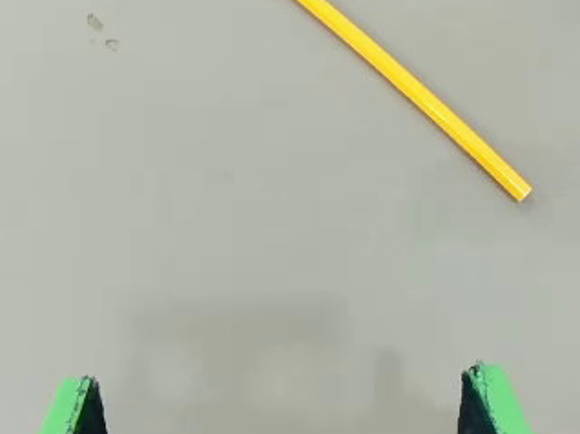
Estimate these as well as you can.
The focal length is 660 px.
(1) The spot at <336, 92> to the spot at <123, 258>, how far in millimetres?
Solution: about 105 mm
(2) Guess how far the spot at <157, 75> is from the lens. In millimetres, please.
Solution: about 259 mm
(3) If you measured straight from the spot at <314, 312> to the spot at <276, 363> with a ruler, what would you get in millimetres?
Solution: about 24 mm
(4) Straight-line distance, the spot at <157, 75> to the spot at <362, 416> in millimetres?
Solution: about 155 mm
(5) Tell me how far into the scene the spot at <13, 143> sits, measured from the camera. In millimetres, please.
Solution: about 263 mm
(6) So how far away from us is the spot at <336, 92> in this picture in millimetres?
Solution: about 251 mm
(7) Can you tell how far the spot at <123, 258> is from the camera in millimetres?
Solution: about 252 mm
